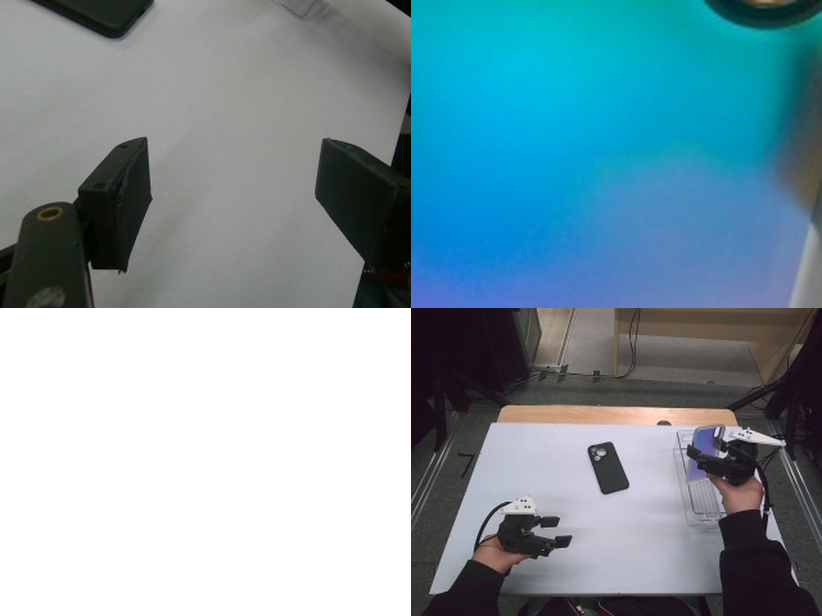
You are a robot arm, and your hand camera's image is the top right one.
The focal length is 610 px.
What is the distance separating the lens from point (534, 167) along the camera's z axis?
8.1cm

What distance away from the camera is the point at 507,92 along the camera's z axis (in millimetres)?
76

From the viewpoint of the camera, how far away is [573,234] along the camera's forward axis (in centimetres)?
8.7

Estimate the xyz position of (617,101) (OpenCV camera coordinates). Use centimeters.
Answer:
(0.0, -0.7, 7.8)

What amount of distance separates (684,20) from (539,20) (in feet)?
0.057

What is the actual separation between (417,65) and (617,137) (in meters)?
0.027

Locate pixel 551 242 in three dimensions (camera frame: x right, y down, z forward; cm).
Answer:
(-1.0, 1.3, 8.8)

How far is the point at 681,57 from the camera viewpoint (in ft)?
0.249

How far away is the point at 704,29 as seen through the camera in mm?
75

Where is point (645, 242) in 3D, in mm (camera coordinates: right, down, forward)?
(4, 12, 90)

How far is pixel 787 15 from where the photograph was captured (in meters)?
0.076

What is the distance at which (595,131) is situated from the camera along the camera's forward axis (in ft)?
0.262

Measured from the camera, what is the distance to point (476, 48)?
7.2cm

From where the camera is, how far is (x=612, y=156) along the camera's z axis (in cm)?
8.2

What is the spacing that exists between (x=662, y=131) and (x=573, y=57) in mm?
16

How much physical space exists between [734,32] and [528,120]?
2.8 cm
